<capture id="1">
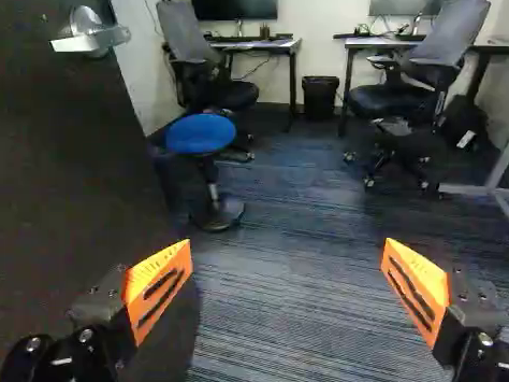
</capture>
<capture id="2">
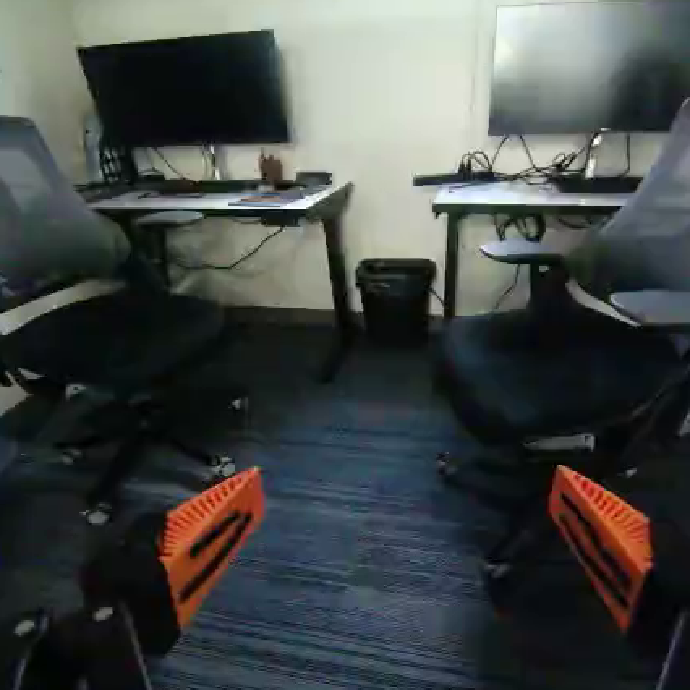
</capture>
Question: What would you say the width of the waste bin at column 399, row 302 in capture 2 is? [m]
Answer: approx. 0.32 m

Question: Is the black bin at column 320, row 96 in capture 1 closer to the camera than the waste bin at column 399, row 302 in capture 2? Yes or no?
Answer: no

